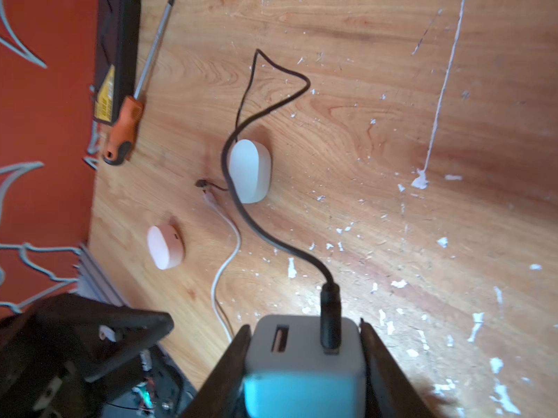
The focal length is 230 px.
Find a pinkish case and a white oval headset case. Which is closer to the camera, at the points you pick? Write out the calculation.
Pinkish case: pixel (165, 246), depth ≈ 30.8 cm
White oval headset case: pixel (249, 169), depth ≈ 23.0 cm
Depths: 23.0 < 30.8
Answer: white oval headset case
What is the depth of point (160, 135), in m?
0.349
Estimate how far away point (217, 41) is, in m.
0.281
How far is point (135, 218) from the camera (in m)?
0.396
